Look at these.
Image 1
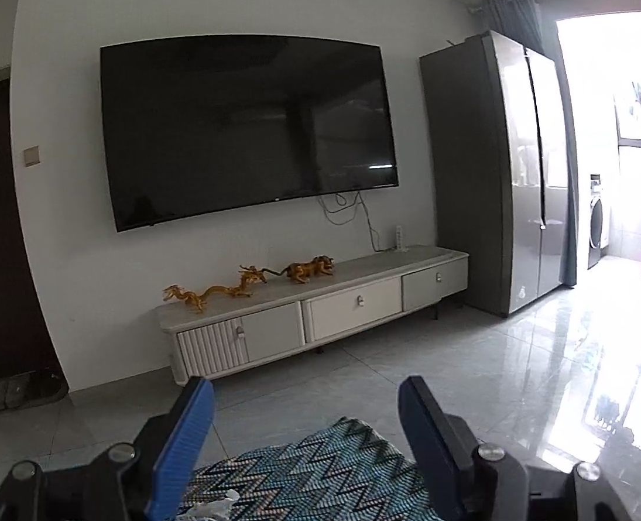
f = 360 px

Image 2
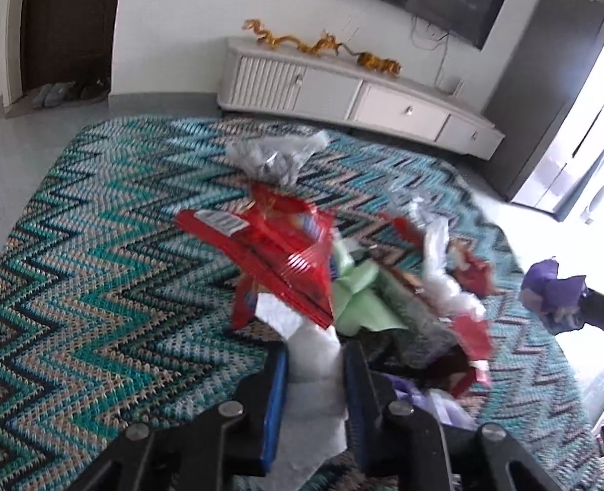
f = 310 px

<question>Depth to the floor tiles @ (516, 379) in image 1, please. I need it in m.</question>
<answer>Approximately 1.43 m.</answer>
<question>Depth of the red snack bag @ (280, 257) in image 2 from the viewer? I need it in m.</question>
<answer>0.13 m from the camera.</answer>
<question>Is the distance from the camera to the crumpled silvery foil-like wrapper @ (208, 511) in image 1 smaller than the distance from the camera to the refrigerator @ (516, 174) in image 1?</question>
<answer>Yes.</answer>
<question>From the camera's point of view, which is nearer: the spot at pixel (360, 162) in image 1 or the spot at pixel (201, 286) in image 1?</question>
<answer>The closer one is the spot at pixel (201, 286) in image 1.</answer>
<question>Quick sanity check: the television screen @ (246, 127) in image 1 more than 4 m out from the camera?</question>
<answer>No.</answer>
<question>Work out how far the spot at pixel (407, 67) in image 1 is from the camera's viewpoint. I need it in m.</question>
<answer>About 2.13 m from the camera.</answer>
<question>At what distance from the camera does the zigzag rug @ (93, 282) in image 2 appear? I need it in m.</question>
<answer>Its depth is about 0.19 m.</answer>
